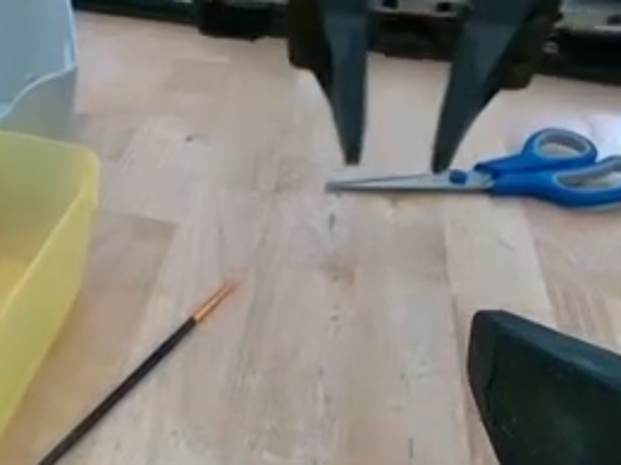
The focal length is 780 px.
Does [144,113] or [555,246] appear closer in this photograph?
[555,246]

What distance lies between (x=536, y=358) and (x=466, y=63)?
7.69 inches

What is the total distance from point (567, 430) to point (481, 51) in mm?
206

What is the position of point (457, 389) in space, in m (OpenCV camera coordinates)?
(0.058, 0.065, 0.343)

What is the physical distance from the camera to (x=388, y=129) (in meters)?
0.529

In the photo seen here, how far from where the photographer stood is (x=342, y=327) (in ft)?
1.188

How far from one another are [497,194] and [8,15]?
31.0cm

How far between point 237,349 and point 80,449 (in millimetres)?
85

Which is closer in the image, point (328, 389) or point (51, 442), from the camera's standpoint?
point (51, 442)

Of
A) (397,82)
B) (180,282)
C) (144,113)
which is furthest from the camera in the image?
(397,82)

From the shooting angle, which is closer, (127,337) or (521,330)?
(521,330)

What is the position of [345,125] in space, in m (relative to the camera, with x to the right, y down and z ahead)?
(0.011, -0.037, 0.277)

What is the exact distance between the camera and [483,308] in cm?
39.2

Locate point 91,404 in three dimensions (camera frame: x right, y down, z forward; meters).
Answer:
(-0.086, 0.068, 0.296)

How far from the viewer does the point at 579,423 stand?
0.092 meters

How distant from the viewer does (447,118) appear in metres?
0.274

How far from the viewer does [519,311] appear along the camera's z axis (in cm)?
39.5

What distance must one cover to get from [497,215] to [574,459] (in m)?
0.377

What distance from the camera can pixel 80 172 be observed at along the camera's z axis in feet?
1.054

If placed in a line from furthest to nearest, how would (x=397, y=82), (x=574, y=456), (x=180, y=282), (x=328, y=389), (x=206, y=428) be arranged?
(x=397, y=82), (x=180, y=282), (x=328, y=389), (x=206, y=428), (x=574, y=456)

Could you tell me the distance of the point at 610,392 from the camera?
88mm

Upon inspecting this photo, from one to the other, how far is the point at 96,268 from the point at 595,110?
0.399m

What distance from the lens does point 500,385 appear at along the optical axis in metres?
0.107
